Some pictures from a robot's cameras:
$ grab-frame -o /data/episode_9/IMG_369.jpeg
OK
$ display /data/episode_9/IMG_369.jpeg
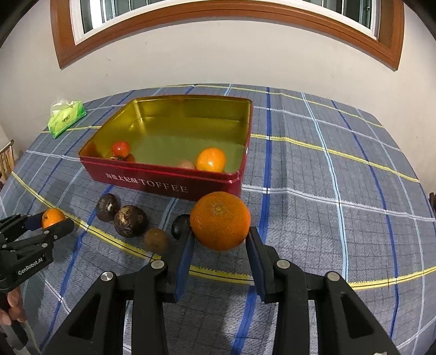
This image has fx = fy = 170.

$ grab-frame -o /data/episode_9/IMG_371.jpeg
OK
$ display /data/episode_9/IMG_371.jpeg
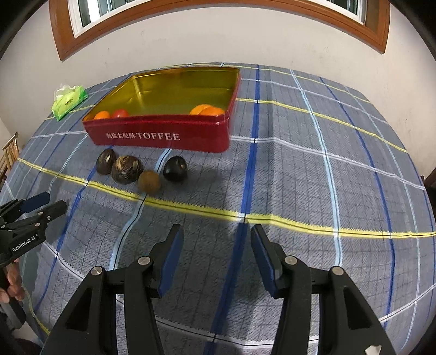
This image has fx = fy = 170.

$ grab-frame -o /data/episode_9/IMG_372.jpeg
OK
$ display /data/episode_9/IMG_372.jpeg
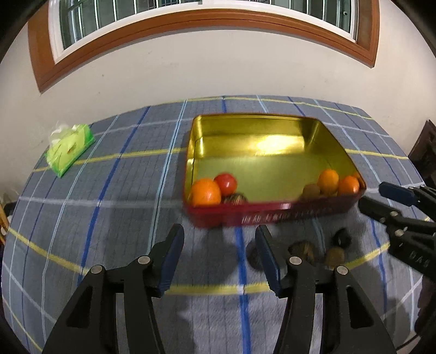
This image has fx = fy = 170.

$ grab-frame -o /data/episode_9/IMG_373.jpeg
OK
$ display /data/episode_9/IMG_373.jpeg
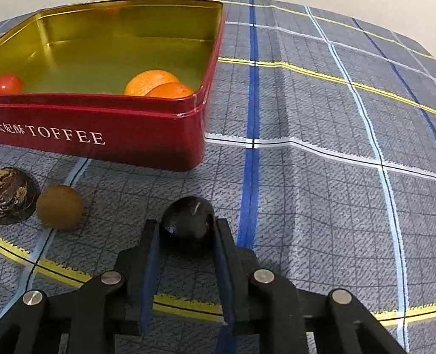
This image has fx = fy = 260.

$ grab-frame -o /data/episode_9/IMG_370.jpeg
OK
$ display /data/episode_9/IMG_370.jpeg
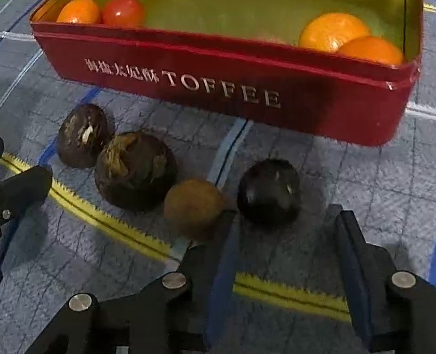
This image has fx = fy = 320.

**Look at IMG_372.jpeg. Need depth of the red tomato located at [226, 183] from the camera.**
200 mm.

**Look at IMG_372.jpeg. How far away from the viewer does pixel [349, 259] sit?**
148 mm.

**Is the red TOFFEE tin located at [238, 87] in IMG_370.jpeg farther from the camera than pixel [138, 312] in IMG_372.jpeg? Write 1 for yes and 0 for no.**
1

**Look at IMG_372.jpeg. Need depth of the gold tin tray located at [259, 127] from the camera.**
284 mm.

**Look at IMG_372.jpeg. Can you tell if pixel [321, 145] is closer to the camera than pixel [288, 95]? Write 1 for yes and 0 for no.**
1

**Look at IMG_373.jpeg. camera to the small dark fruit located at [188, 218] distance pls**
112 mm.

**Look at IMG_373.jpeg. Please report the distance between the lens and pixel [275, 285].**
76 mm.

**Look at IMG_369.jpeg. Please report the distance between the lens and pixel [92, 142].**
218 mm.

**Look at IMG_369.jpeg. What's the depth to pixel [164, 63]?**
520 mm.

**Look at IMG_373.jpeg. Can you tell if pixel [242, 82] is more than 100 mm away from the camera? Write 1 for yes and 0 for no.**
1

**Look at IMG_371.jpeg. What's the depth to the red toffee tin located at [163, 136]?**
186 mm.

